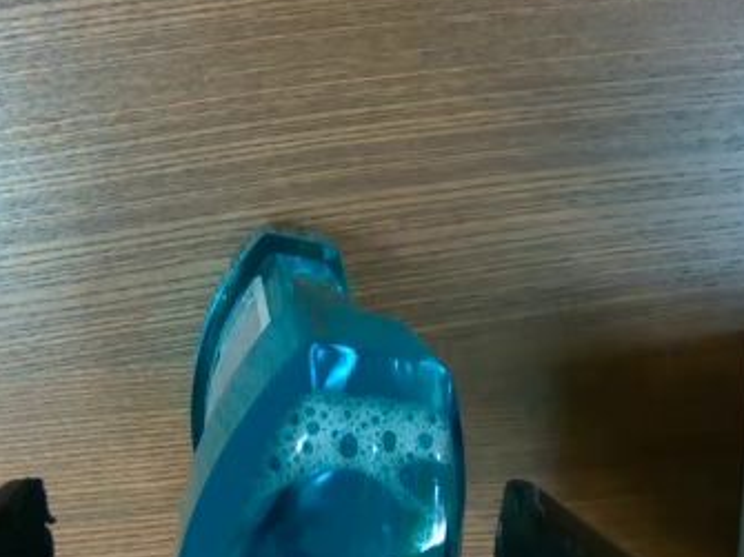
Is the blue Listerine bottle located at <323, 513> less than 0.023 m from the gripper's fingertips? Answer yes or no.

Yes

